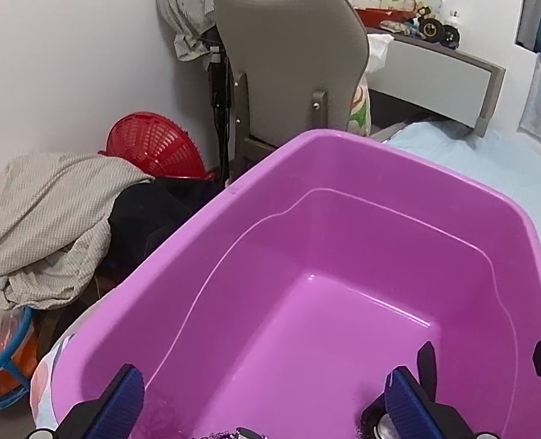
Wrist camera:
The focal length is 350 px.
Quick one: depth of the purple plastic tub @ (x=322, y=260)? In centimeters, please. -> It's roughly 42.5 cm from the lens.
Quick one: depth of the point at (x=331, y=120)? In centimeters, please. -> It's roughly 86.0 cm from the lens.
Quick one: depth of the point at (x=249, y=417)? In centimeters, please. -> It's roughly 28.2 cm from the lens.
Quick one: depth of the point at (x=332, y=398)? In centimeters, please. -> It's roughly 30.4 cm from the lens.
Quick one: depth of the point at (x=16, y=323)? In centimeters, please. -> It's roughly 56.9 cm from the lens.
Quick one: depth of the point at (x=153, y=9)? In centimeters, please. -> It's roughly 99.7 cm from the lens.
